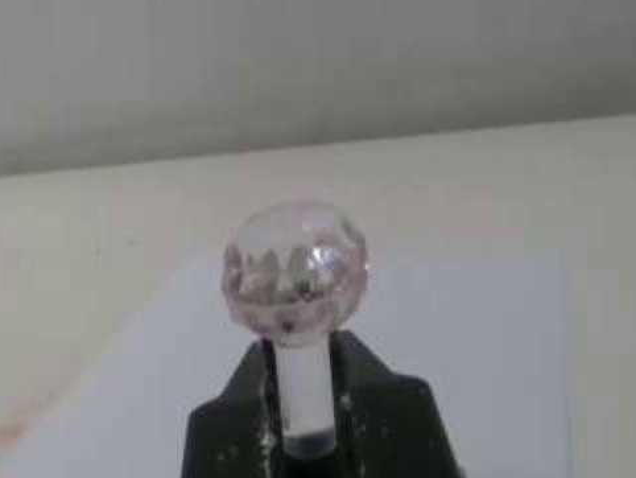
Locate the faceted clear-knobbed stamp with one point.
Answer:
(293, 262)

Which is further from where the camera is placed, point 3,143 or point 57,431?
point 3,143

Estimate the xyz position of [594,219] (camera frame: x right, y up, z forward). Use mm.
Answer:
(143, 7, 346)

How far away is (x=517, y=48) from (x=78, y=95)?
0.403 meters

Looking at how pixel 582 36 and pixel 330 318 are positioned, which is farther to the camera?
pixel 582 36

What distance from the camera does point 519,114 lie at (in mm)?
509

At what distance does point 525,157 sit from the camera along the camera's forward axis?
43.1cm

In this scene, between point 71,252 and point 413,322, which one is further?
point 71,252

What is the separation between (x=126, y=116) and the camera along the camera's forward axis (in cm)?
61.0

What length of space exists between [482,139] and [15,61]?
45.7 centimetres

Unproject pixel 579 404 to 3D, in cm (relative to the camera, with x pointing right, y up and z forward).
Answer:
(9.2, -4.4, 23.1)

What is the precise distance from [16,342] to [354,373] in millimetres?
259

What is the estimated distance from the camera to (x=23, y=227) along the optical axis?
17.84 inches

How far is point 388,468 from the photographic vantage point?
97 millimetres

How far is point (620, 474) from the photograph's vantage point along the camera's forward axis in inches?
7.99

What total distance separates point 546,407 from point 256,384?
0.492ft

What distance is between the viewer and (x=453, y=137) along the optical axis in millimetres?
483

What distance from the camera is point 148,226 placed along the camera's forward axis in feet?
1.406
